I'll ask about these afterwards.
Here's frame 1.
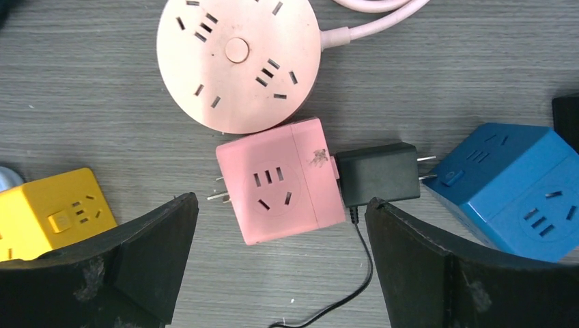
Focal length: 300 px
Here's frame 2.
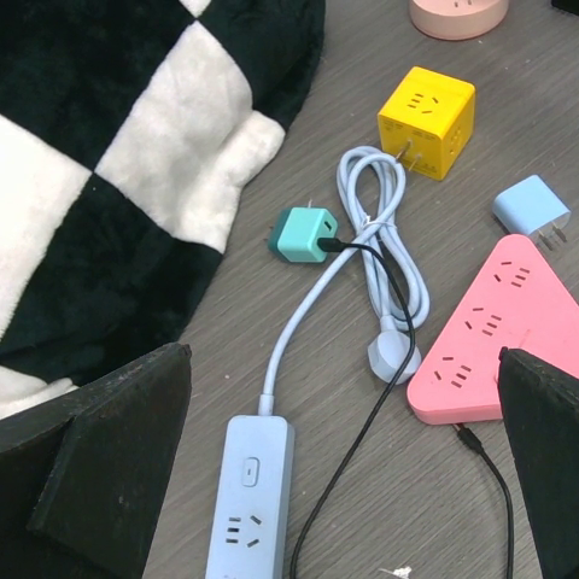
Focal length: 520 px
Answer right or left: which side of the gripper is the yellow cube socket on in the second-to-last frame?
left
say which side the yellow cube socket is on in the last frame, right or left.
right
